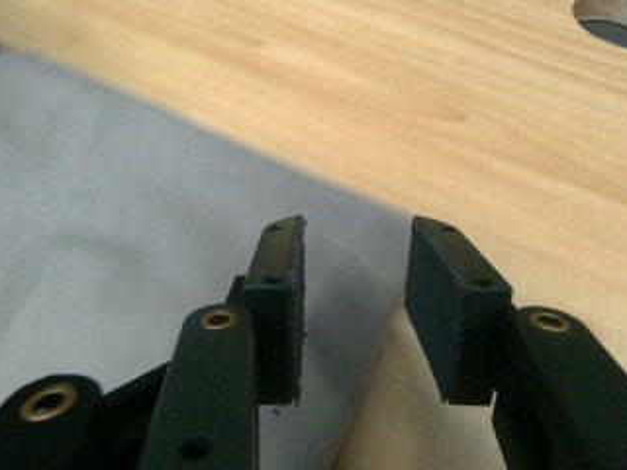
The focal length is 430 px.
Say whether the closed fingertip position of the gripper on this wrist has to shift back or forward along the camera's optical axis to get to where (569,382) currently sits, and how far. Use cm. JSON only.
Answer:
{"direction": "back", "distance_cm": 5.8}

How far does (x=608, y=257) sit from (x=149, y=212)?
15.5 cm

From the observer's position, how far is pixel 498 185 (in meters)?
0.15

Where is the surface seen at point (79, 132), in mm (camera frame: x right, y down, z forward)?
(-94, -41, 169)

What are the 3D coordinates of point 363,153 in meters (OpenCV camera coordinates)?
(0.019, -0.031, 0.162)

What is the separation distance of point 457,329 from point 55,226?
0.452 feet

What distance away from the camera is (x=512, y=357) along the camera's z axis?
0.06m

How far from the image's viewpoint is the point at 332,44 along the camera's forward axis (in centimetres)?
19.6

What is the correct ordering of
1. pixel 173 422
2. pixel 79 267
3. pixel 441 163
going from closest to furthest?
1. pixel 173 422
2. pixel 79 267
3. pixel 441 163

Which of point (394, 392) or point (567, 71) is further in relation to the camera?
point (567, 71)

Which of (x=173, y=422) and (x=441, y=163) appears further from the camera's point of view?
(x=441, y=163)

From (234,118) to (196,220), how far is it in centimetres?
5.0

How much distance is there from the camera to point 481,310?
0.224ft

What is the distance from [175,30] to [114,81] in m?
0.04

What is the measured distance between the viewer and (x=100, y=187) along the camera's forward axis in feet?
0.51

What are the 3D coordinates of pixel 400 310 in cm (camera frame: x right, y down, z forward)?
(2.7, 2.3, 13.1)

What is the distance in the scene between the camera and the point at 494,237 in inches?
5.61

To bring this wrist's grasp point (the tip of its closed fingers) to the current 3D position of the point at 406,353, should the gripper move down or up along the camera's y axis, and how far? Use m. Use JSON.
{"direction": "down", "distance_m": 0.026}

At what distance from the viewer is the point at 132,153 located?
6.42 inches

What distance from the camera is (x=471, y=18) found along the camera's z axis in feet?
0.66

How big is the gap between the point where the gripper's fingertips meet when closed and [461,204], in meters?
0.06

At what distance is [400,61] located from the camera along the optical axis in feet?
0.62

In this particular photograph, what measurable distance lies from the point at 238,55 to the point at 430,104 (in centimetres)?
8.9

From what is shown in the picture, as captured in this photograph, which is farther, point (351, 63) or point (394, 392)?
point (351, 63)

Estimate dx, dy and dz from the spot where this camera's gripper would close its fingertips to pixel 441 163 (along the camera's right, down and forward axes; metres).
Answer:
(0.039, -0.035, 0.047)

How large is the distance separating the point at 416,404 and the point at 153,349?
0.08m

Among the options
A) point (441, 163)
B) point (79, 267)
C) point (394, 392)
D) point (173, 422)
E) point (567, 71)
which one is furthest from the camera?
point (567, 71)
